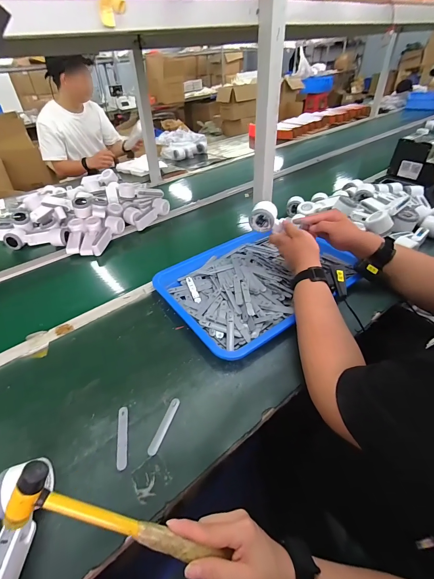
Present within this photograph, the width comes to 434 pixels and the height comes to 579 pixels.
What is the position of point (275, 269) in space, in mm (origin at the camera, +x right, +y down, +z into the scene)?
(146, -50, 710)

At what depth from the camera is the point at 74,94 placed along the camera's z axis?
1515 millimetres

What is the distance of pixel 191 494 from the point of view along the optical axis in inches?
29.64

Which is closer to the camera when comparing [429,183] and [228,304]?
[228,304]

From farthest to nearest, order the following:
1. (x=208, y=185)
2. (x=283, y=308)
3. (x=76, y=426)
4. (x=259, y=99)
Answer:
(x=208, y=185), (x=259, y=99), (x=283, y=308), (x=76, y=426)

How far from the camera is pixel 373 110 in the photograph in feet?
7.580

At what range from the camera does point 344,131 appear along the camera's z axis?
238.8cm

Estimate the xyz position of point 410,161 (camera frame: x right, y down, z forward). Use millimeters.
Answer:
(782, -519, 1184)

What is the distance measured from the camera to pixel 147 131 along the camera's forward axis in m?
1.222

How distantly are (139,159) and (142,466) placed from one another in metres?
1.560

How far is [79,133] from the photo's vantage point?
5.270 ft

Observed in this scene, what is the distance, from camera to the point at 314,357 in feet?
1.585

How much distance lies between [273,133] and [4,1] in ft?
1.846

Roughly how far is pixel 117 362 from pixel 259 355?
0.287 meters

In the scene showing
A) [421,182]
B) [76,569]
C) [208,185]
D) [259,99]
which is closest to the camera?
[76,569]

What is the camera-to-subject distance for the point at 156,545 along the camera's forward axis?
275 mm

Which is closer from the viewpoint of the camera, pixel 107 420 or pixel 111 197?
pixel 107 420

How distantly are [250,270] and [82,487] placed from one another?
1.742 ft

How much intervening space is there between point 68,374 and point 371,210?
940 millimetres

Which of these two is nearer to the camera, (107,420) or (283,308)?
(107,420)

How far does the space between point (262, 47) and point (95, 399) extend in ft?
2.649

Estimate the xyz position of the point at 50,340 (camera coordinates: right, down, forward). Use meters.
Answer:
(-0.367, 0.114, 0.597)

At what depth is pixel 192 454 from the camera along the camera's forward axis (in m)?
0.416
